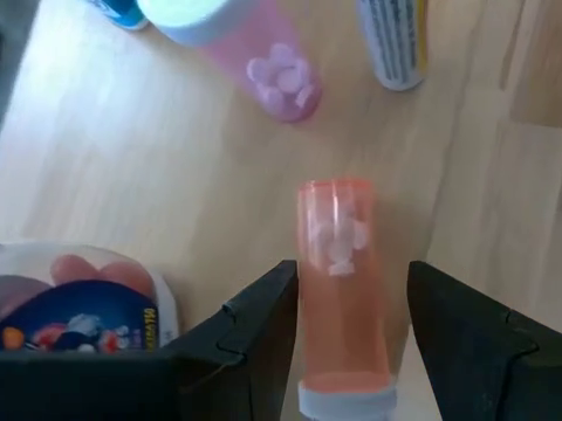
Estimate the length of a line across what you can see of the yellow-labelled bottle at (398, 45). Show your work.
Actual size ≈ 1.6 cm
Endpoints: (368, 45), (425, 45)
Apparent size = 425 - 368 = 57 px
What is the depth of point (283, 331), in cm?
8.2
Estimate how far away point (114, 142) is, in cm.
15.3
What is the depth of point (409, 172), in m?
0.119
